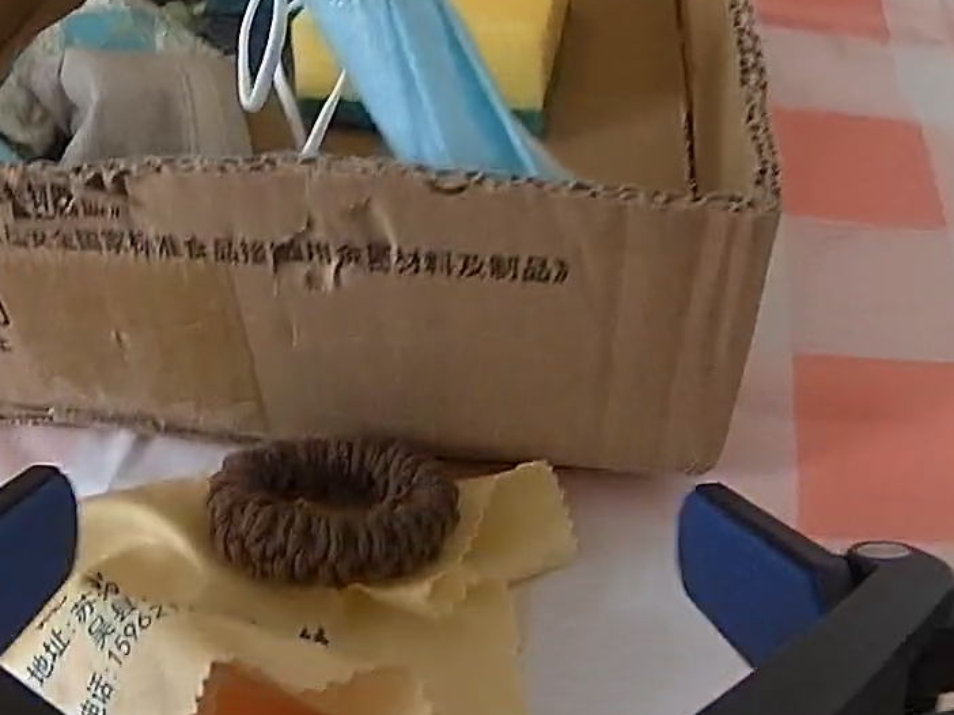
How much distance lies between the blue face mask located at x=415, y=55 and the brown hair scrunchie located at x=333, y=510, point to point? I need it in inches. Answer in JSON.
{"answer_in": 3.4}
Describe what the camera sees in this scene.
An open cardboard box holding a few items, including a light blue face mask and a yellow and green sponge, sits on a checked tablecloth. In front of it, a brown ring-shaped hair tie rests on a yellowish wrapper with printed text. The dark gripper's blue-padded fingers reach in from both sides.
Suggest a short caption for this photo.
Gripper approaching a brown hair tie
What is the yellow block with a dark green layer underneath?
A sponge
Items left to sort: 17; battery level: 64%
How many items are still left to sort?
17 items
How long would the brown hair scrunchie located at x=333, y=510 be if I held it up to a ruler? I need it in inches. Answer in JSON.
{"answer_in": 1.9}
